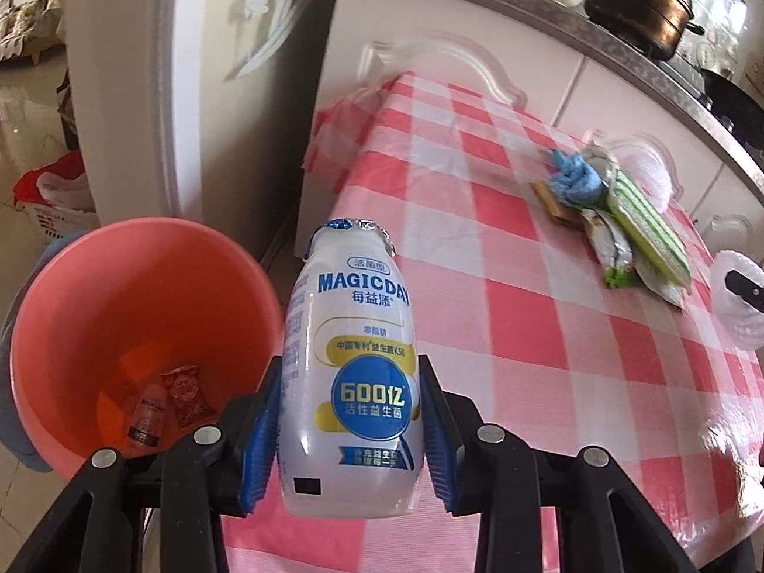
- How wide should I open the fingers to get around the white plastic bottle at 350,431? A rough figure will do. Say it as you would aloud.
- Four centimetres.
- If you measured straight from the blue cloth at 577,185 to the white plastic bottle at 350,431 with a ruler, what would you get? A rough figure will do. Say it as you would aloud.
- Twenty-nine centimetres.
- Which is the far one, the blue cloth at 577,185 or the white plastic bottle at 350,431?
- The blue cloth.
